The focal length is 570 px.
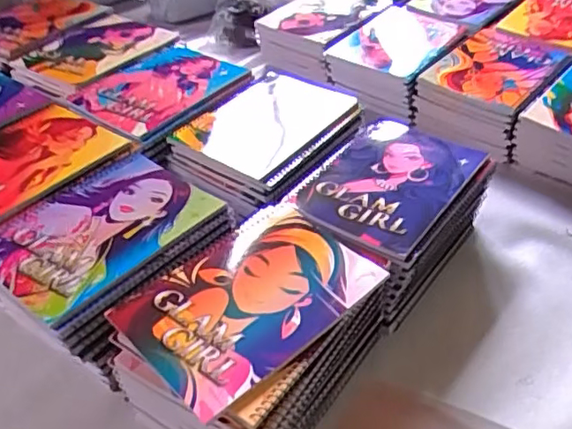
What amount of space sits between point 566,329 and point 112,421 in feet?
1.450

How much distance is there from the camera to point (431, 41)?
937 mm

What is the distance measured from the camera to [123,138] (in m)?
0.701

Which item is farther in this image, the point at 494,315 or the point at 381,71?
the point at 381,71

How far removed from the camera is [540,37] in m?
0.854

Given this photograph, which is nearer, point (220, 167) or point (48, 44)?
point (220, 167)

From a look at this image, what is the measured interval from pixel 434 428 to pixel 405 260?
14.9cm

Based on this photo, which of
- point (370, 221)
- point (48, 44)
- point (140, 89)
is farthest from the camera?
point (48, 44)

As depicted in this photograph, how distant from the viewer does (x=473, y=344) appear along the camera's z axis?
0.548 m

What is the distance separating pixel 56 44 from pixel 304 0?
417 mm

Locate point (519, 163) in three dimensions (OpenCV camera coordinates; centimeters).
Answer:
(31.7, -6.9, 74.4)

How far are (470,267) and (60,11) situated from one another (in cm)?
76.3

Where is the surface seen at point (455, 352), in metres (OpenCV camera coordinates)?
(0.164, 0.134, 0.540)

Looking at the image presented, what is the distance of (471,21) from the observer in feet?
3.027

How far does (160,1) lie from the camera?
3.691ft

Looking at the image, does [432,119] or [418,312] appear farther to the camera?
[432,119]

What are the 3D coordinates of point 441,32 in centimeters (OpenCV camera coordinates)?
(25.1, -29.2, 88.9)

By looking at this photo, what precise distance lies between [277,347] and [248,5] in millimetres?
725

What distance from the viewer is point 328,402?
51.9 cm

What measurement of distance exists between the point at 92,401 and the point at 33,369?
0.076m

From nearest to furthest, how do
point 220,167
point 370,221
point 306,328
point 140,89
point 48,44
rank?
point 306,328
point 370,221
point 220,167
point 140,89
point 48,44

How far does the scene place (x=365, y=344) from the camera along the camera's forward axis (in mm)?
549

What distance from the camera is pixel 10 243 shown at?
0.577m
